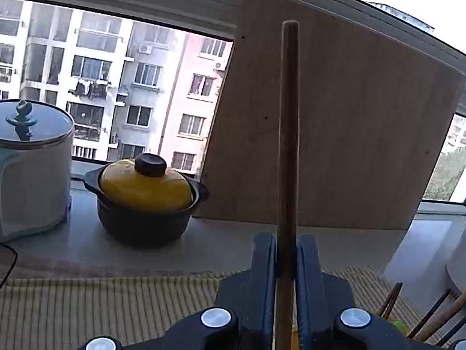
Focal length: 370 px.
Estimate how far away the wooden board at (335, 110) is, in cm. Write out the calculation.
Actual size ≈ 41.6 cm
Opposite edges: (305, 225), (358, 25)
Apparent size = √((358 - 305)² + (225 - 25)²) = 207 px
Depth = focal length × actual size / apparent size = 370 × 41.6 / 207 = 74.4 cm
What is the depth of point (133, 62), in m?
0.622
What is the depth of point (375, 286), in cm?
61.2
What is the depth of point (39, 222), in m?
0.444
